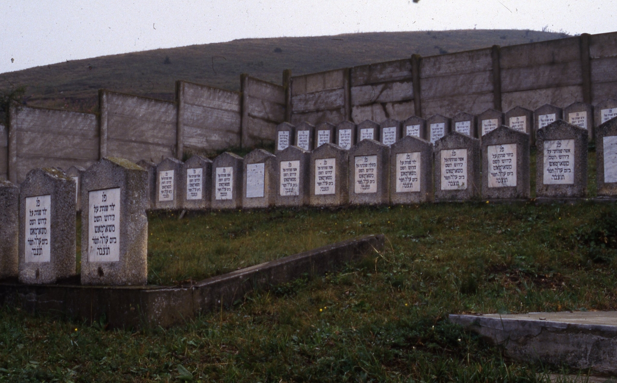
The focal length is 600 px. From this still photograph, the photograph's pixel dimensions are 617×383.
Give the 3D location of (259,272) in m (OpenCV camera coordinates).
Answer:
(-0.46, 0.76, 5.63)

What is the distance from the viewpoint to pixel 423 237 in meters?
7.63

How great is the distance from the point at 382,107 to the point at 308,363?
58.2 ft

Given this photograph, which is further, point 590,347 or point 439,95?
point 439,95

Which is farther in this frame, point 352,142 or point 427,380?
point 352,142

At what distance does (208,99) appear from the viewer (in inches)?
780

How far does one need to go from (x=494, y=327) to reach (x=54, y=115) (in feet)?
50.1

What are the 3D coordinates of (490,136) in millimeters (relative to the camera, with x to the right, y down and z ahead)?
(2917, -877, 9610)

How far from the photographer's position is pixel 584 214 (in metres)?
7.63

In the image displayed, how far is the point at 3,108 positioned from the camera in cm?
2165

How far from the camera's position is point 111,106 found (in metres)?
17.3

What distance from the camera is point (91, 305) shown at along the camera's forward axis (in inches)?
209

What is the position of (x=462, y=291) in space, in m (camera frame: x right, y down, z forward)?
(1.37, 0.89, 5.32)

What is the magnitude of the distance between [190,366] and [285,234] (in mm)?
4845

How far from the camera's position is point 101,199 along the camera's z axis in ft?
19.2

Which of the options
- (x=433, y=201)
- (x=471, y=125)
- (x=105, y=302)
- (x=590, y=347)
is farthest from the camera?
(x=471, y=125)

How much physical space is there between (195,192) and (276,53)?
5705 centimetres

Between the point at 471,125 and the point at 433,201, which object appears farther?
the point at 471,125

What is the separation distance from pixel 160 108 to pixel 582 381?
16842 mm

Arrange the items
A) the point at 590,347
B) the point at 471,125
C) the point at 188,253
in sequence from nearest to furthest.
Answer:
the point at 590,347 < the point at 188,253 < the point at 471,125

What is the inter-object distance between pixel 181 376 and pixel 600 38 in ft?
56.9

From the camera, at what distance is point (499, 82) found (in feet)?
61.6

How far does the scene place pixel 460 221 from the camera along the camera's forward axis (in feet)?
27.2
